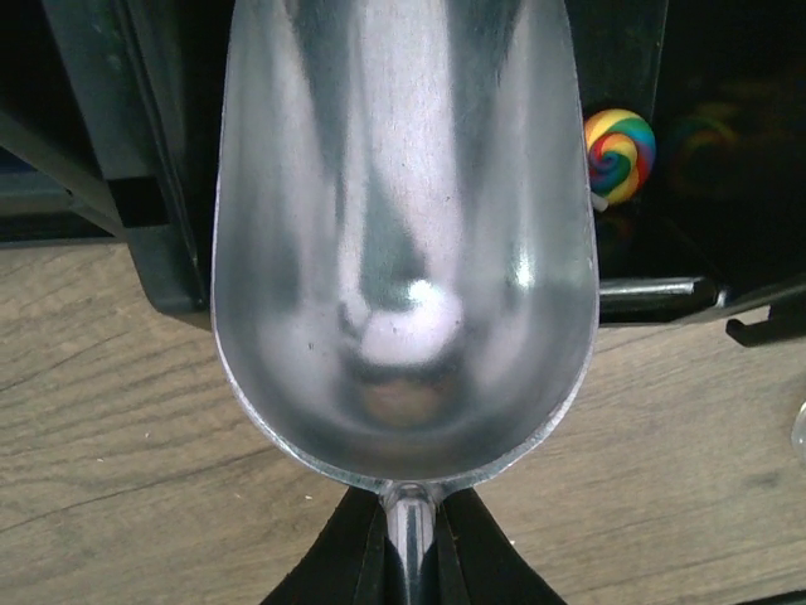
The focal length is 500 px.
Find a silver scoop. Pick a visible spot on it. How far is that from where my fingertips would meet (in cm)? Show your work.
Where the fingertips would meet: pixel (411, 486), depth ≈ 9.5 cm
Silver scoop: pixel (407, 284), depth ≈ 9.3 cm
Ahead = object depth − fingertip depth = 9.3 − 9.5 = -0.2 cm
Right of the fingertips ≈ -0.1 cm
Down from the fingertips ≈ -3.9 cm
Straight-line distance = √(ahead² + right² + down²) = √((-0.2)² + (-0.1)² + (-3.9)²) = 3.9 cm
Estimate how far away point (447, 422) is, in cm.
8.2
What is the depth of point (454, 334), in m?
0.090
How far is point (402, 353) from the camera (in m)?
0.089
